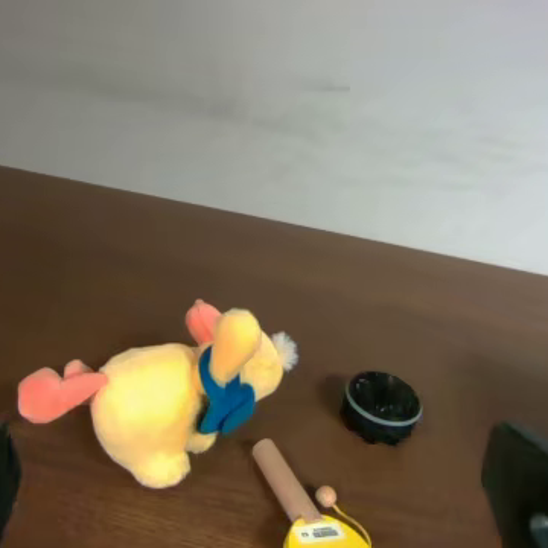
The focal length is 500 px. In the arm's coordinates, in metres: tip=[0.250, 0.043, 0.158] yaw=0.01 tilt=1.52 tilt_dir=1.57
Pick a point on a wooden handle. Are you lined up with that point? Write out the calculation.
Wooden handle: at (288, 489)
Spot straight below the gripper: below the image
Gap right in the image ≈ 0.042 m
Gap up in the image ≈ 0.116 m
Image right, in the arm's axes = (cos(yaw), sin(yaw)) = (cos(0.01), sin(0.01)) = (1.000, 0.010)
Image up, in the arm's axes = (-sin(yaw), cos(yaw)) = (-0.010, 1.000)
Move = gap right · image right + gap up · image up = 0.042 · (1.000, 0.010) + 0.116 · (-0.010, 1.000) = (0.041, 0.116) m
Goal = tip + move = (0.250, 0.043) + (0.041, 0.116) = (0.291, 0.159) m
Distance to move = √(0.041² + 0.116²) = 0.123 m
Lined up (within 0.02 m)? 0.123 ≥ 0.02, so no
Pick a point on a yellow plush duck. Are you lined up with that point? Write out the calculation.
Yellow plush duck: at (159, 385)
Spot straight below the gripper: below the image
Gap right in the image ≈ -0.036 m
Gap up in the image ≈ 0.135 m
Image right, in the arm's axes = (cos(yaw), sin(yaw)) = (cos(0.01), sin(0.01)) = (1.000, 0.010)
Image up, in the arm's axes = (-sin(yaw), cos(yaw)) = (-0.010, 1.000)
Move = gap right · image right + gap up · image up = -0.036 · (1.000, 0.010) + 0.135 · (-0.010, 1.000) = (-0.037, 0.135) m
Goal = tip + move = (0.250, 0.043) + (-0.037, 0.135) = (0.213, 0.178) m
Distance to move = √((-0.037)² + 0.135²) = 0.140 m
Lined up (within 0.02 m)? 0.140 ≥ 0.02, so no
